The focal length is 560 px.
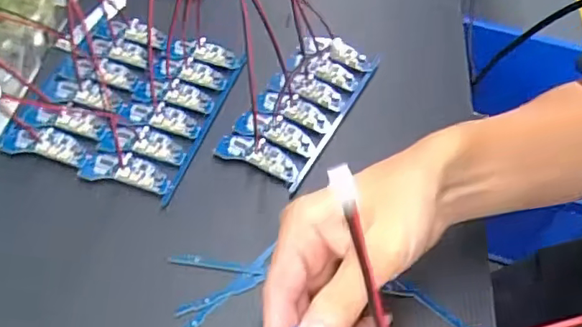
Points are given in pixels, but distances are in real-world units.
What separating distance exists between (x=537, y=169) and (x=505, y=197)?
0.027 meters

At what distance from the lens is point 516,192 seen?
0.343 m

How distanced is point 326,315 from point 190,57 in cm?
27.9

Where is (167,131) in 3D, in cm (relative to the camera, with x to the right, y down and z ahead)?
(-9.5, -2.5, 43.0)

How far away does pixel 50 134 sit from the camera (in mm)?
415

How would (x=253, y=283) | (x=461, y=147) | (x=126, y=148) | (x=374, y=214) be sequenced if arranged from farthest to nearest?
(x=126, y=148)
(x=253, y=283)
(x=461, y=147)
(x=374, y=214)

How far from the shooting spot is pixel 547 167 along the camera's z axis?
34.6 cm

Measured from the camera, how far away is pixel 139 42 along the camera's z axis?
1.578 feet

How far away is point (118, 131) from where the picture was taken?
428mm

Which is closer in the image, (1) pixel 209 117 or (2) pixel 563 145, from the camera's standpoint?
(2) pixel 563 145

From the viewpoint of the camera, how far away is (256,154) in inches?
16.58

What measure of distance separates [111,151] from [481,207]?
0.860 feet

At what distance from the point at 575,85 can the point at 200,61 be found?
29.1 cm

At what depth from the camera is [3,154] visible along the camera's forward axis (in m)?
0.412

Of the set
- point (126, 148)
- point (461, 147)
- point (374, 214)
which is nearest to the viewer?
point (374, 214)

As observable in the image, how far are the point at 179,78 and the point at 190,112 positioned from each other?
1.35 inches

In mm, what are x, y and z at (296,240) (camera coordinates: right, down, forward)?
(2, 37, 280)

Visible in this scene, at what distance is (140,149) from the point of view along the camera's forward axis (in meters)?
0.418

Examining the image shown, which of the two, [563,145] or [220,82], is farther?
[220,82]

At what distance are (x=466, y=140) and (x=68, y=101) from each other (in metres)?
0.301

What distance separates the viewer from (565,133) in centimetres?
35.1

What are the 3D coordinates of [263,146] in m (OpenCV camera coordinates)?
(-0.021, -0.013, 0.424)
